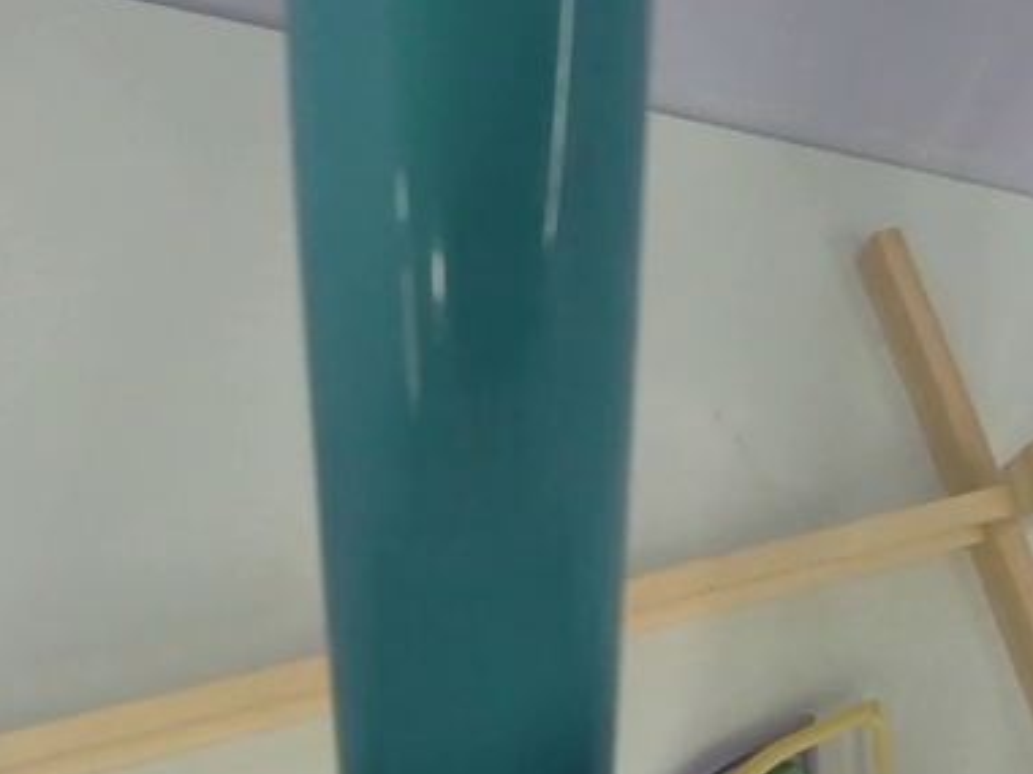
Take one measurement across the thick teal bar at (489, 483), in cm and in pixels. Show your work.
Physical size ≈ 1.6 cm
Opposite edges: (319, 483), (623, 483)
Size in pixels = 623 − 319 = 304 px
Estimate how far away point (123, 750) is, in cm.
44.2
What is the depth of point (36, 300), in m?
0.514
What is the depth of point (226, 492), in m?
0.489
